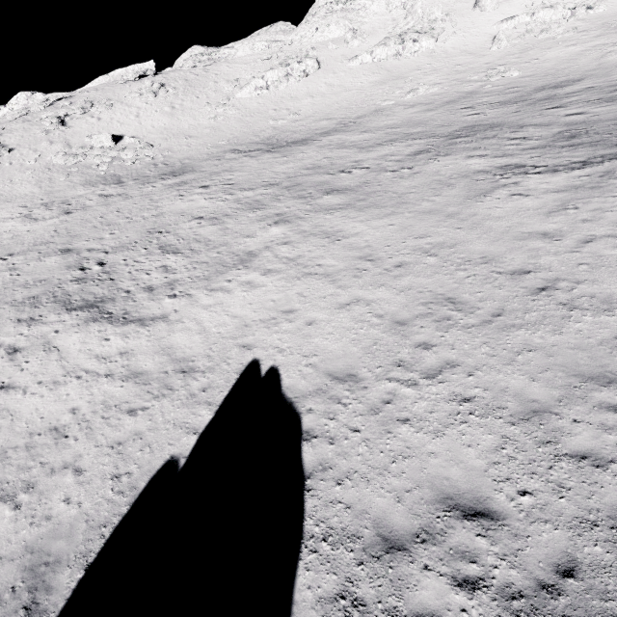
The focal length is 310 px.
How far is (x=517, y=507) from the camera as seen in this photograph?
565cm

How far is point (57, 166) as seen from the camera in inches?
1272

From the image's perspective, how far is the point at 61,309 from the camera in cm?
1470

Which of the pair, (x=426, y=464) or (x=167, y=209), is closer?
(x=426, y=464)

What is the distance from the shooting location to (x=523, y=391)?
7.12 metres

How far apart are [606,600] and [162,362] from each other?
12211mm

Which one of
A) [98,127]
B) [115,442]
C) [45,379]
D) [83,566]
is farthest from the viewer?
[98,127]

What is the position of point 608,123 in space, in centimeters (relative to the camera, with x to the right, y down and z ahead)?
(1562, -960, 1605)

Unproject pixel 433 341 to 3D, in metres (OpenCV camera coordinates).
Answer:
(3.63, 0.97, 8.97)

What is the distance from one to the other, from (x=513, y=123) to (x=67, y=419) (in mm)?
28449

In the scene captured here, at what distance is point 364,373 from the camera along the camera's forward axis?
8883 millimetres

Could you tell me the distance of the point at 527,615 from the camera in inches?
183

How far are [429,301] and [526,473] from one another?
5.49 m

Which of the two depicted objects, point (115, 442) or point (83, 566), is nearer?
point (83, 566)

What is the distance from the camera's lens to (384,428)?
296 inches

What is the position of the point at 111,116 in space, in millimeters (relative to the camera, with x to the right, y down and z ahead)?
(-24983, -24373, 39094)

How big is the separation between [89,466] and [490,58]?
167ft

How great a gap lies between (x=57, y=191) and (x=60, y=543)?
32909 mm

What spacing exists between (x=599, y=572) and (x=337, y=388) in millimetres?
5736

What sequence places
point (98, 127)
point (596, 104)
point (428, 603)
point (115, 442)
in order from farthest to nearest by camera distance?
point (98, 127) > point (596, 104) > point (115, 442) > point (428, 603)

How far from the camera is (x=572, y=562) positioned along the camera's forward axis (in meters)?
4.91

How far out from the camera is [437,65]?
123 ft

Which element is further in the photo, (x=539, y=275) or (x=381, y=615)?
(x=539, y=275)
